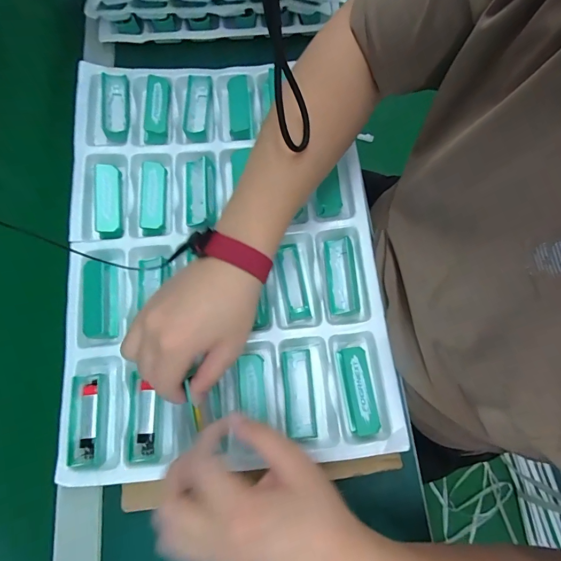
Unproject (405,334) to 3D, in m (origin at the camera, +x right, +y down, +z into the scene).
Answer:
(0.128, 0.056, 0.382)

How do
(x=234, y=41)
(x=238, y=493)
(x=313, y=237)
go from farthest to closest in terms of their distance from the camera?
1. (x=234, y=41)
2. (x=313, y=237)
3. (x=238, y=493)

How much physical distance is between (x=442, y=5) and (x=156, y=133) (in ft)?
1.034

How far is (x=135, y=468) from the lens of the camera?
1.101 feet

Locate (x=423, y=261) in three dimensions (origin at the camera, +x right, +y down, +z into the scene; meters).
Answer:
(0.125, -0.016, 0.326)

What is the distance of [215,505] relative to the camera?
238 mm

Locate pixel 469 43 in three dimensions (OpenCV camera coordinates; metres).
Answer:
(0.126, -0.158, 0.248)

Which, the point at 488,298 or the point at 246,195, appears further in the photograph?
the point at 246,195

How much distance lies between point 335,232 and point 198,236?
0.154 meters

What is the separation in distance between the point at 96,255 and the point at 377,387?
319 millimetres

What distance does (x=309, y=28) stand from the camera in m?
0.489

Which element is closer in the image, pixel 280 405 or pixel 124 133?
pixel 280 405

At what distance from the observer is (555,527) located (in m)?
0.881

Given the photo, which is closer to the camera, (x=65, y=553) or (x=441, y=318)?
(x=441, y=318)

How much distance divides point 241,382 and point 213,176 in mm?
229

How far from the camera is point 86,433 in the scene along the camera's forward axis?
34.9 centimetres

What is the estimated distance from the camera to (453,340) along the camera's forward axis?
0.302 meters

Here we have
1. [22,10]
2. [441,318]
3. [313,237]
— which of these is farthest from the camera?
[22,10]

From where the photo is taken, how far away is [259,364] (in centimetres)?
36.1

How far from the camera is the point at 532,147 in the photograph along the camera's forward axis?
0.209 meters

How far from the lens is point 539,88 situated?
7.91 inches

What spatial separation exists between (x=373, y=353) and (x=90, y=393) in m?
0.276

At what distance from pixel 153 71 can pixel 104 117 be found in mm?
82
